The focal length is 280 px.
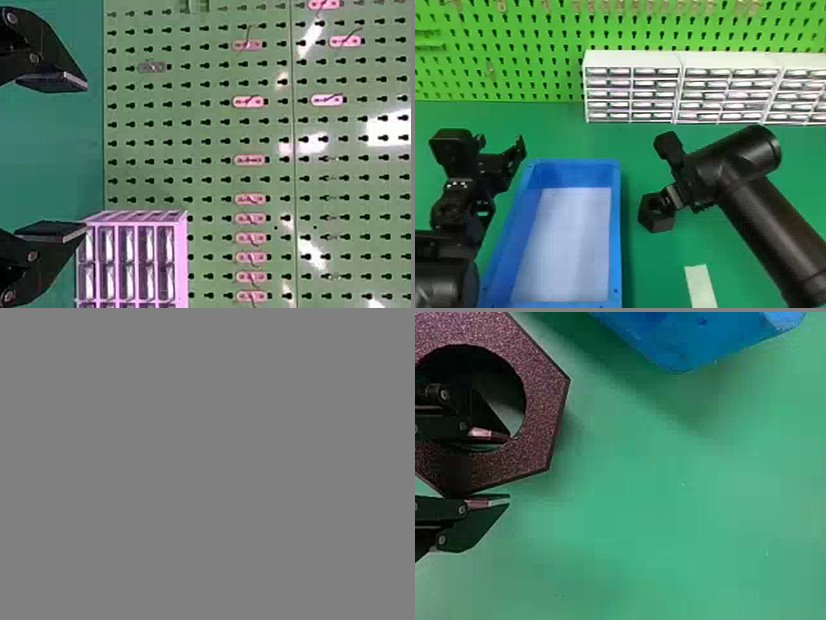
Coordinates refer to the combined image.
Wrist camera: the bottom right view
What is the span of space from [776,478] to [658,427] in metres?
0.143

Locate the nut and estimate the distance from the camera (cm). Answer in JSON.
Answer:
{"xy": [544, 408], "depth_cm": 14.2}

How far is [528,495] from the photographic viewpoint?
20.1 cm

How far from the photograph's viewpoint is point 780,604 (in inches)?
11.65

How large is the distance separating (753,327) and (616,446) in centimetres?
12.2

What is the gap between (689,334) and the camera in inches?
6.44

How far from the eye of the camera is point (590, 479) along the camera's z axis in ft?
0.709

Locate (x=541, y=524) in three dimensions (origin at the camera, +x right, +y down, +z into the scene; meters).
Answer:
(-0.059, 0.043, 0.206)

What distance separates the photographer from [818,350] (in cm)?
28.7

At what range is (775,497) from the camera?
28.1 centimetres

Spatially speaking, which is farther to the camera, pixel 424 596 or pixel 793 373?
pixel 793 373

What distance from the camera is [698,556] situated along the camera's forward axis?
255mm

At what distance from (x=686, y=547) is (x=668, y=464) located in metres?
0.079

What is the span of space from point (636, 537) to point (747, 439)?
14.0cm

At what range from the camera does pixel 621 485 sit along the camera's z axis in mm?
225

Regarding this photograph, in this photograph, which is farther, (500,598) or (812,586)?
(812,586)

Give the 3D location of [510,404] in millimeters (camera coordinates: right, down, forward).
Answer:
(-77, -43, 194)

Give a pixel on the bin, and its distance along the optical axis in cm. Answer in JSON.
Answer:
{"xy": [682, 344], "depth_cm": 17.6}

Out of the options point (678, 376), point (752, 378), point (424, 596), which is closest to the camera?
point (424, 596)
